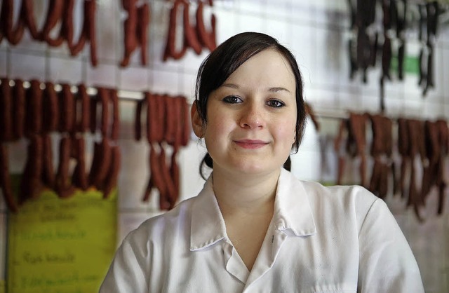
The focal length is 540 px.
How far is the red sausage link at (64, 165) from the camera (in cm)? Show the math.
Opposite edges: (62, 137), (67, 197)
Actual size ~ 27.3 cm
Size in pixels = sqrt((67 - 62)**2 + (197 - 137)**2) = 60 px
Depth = focal length * actual size / size in pixels = 540 * 27.3 / 60 = 245.7 cm
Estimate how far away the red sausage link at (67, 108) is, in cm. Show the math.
Opposite edges: (66, 83), (66, 132)
Actual size ~ 21.9 cm
Size in pixels = 132 - 83 = 49 px
Depth = focal length * actual size / size in pixels = 540 * 21.9 / 49 = 241.3 cm
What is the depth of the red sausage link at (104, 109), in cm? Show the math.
Opposite edges: (103, 87), (106, 137)
Actual size ~ 23.2 cm
Size in pixels = sqrt((106 - 103)**2 + (137 - 87)**2) = 50 px
Depth = focal length * actual size / size in pixels = 540 * 23.2 / 50 = 250.6 cm
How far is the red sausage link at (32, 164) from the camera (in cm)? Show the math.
Opposite edges: (34, 134), (30, 198)
Actual size ~ 28.3 cm
Size in pixels = sqrt((34 - 30)**2 + (198 - 134)**2) = 64 px
Depth = focal length * actual size / size in pixels = 540 * 28.3 / 64 = 238.8 cm
